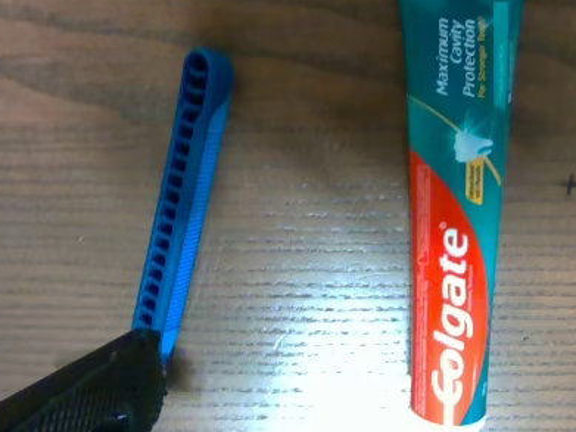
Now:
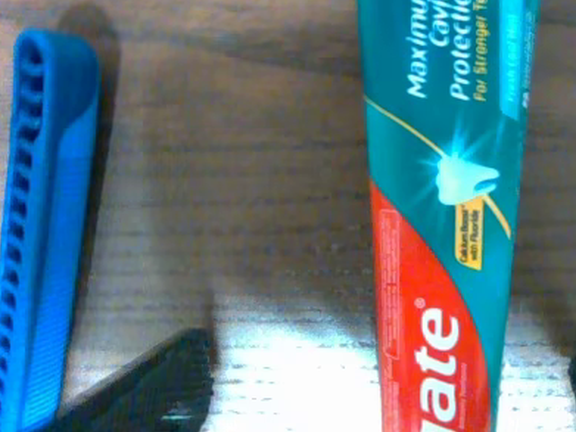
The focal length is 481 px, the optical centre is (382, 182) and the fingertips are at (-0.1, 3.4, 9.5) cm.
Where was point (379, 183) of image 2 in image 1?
[416, 148]
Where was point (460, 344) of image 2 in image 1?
[468, 252]
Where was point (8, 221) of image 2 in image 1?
[168, 175]
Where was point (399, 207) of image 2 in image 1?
[430, 163]
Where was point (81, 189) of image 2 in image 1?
[215, 154]
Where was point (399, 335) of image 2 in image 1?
[429, 248]
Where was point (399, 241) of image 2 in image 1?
[430, 185]
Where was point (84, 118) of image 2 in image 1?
[223, 107]
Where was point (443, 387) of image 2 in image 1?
[457, 281]
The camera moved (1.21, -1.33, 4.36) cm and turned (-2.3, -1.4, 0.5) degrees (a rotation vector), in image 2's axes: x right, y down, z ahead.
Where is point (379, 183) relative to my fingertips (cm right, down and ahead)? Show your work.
Same point in image 1: (416, 148)
Lens distortion: small
Corrected for the turn = (416, 148) rotated by (2.3, 1.4, -0.5) degrees = (428, 128)
Disparity in y = 128 - 183 = -55 px
Pixels from centre = 128 - 182 = -54 px
Depth = (focal length × move down - pixels from centre × move ahead) / disparity = (481 × (-1.33) - (-54) × 4.36) / (-55) = (-639.73 - (-235.44)) / (-55) = -404.29 / (-55) = 7.4 cm
Right of the camera = (x - centre x) × depth / focal length = (379 - 382) × 7.4 / 481 = 0.0 cm
Down from the camera = (y - centre y) × depth / focal length = (183 - 182) × 7.4 / 481 = 0.0 cm
Offset = (right, down, depth) - fingertips = (0.0, 0.0, 7.4) - (-0.1, 3.4, 9.5) = (0.1, -3.4, -2.1) cm
Would closing now pinch that exact spot? no
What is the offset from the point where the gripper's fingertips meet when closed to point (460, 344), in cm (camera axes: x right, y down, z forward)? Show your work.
Same point in image 1: (468, 252)
Lens distortion: small
Corrected for the turn = (468, 252) rotated by (2.3, 1.4, -0.5) degrees = (480, 232)
Disparity in y = 232 - 344 = -112 px
Pixels from centre = 232 - 182 = 50 px
Depth = (focal length × move down - pixels from centre × move ahead) / disparity = (481 × (-1.33) - 50 × 4.36) / (-112) = (-639.73 - 218) / (-112) = -857.73 / (-112) = 7.7 cm
Right of the camera = (x - centre x) × depth / focal length = (460 - 382) × 7.7 / 481 = 1.2 cm
Down from the camera = (y - centre y) × depth / focal length = (344 - 182) × 7.7 / 481 = 2.6 cm
Offset = (right, down, depth) - fingertips = (1.2, 2.6, 7.7) - (-0.1, 3.4, 9.5) = (1.3, -0.8, -1.8) cm
Would closing now pinch that exact spot? maybe
